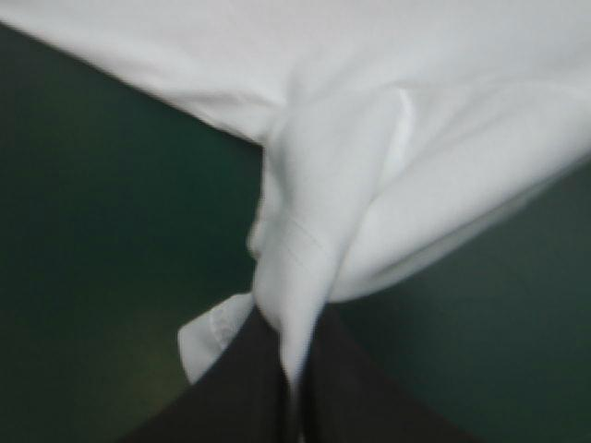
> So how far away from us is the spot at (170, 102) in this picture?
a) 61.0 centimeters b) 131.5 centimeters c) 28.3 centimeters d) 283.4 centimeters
c) 28.3 centimeters
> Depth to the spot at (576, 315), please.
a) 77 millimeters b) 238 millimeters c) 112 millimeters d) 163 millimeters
b) 238 millimeters
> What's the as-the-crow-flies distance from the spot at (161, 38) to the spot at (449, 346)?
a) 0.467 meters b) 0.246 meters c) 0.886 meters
b) 0.246 meters
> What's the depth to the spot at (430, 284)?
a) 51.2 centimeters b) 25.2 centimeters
b) 25.2 centimeters
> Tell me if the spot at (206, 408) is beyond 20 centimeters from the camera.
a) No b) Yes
a) No
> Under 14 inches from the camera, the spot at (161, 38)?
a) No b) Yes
b) Yes
